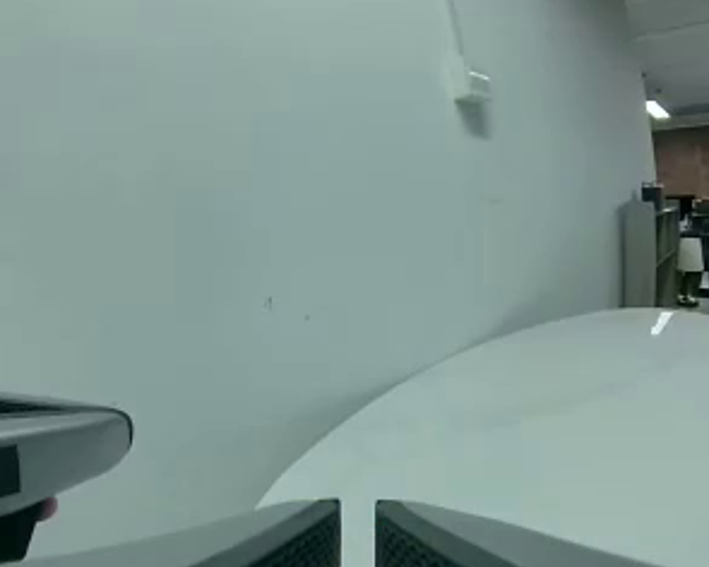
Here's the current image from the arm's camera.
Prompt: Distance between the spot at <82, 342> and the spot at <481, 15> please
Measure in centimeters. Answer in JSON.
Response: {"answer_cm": 105.6}

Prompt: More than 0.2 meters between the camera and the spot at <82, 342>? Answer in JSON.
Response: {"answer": true}

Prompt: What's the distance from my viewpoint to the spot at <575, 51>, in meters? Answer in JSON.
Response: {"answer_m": 1.111}

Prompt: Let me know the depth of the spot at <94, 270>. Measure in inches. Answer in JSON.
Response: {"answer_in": 15.3}

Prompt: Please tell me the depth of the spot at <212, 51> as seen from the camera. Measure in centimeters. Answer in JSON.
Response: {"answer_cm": 45.6}

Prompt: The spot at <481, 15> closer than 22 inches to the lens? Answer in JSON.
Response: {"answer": false}

